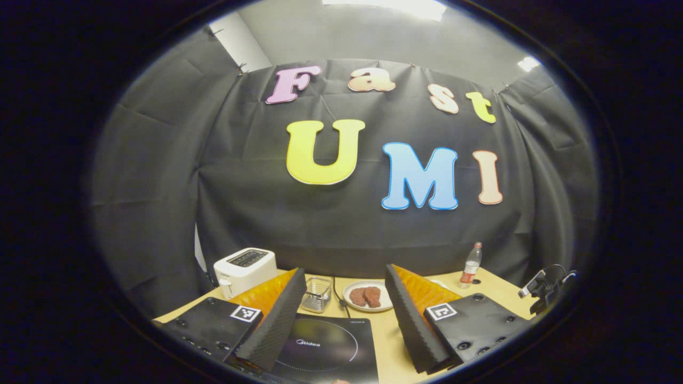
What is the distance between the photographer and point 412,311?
0.068 metres

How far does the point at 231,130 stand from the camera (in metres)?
0.727

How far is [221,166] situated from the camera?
68.3 cm

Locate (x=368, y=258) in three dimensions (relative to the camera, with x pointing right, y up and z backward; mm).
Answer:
(114, -297, -652)

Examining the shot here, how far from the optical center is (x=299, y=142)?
0.696 meters

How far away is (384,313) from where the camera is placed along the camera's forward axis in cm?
39.1

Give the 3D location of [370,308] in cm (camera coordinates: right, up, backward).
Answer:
(8.7, -38.2, -39.5)

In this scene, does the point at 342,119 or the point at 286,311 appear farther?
the point at 342,119

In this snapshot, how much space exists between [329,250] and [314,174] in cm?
35.8

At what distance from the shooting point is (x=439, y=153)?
685 mm

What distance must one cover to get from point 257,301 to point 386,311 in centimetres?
50.2

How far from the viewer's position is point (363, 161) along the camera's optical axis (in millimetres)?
686

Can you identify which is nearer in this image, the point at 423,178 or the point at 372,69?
the point at 423,178

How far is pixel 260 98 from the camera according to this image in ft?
2.497

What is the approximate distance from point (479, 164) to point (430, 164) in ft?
1.080

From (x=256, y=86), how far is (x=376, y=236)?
3.920ft

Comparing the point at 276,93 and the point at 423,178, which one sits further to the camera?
the point at 276,93

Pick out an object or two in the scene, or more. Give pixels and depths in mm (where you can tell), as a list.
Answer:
- wire basket (316, 293)
- white toaster (244, 269): 363 mm
- cooktop (325, 346)
